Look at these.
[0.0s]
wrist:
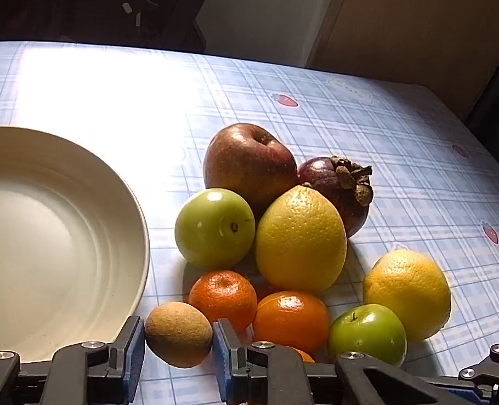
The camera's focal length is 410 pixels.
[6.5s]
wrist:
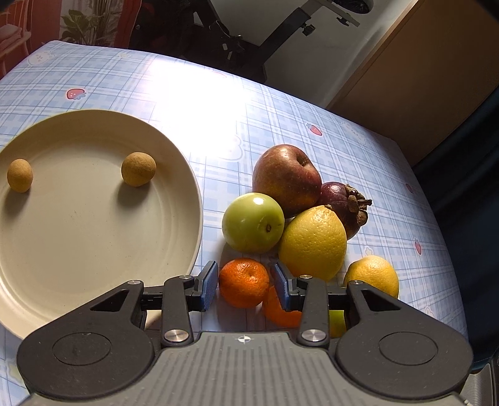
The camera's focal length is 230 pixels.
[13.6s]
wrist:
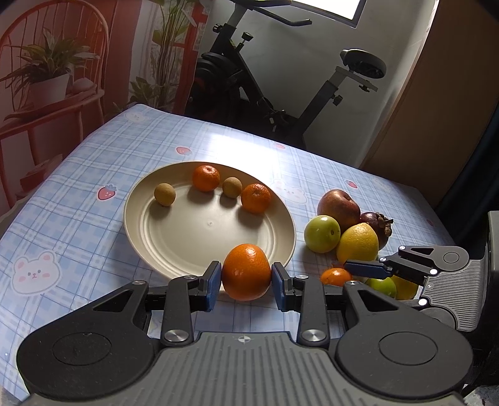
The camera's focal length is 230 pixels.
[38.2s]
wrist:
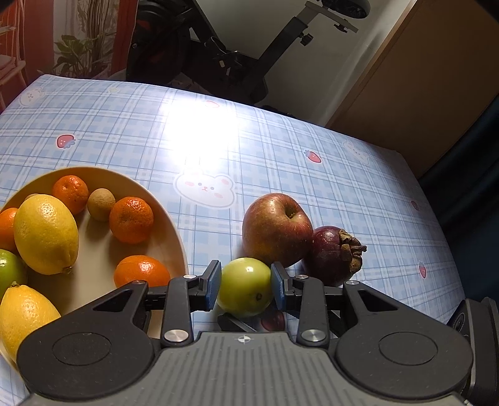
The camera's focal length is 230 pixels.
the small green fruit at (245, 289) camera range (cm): 14.5
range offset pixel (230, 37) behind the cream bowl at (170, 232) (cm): 75.6
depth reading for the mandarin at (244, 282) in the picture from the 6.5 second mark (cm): 15.2
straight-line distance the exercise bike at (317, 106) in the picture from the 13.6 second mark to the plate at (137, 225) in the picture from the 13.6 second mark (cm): 94.8
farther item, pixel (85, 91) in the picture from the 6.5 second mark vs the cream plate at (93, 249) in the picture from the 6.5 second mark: pixel (85, 91) in the picture from the 6.5 second mark
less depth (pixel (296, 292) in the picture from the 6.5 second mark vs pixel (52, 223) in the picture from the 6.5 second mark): pixel (296, 292) in the picture from the 6.5 second mark
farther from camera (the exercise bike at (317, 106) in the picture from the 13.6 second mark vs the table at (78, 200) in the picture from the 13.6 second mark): exercise bike
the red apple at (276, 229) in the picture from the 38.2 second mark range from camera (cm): 17.9
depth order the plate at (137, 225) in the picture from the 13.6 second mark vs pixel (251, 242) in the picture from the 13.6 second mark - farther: pixel (251, 242) in the picture from the 13.6 second mark
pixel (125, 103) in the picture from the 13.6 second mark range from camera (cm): 74.5
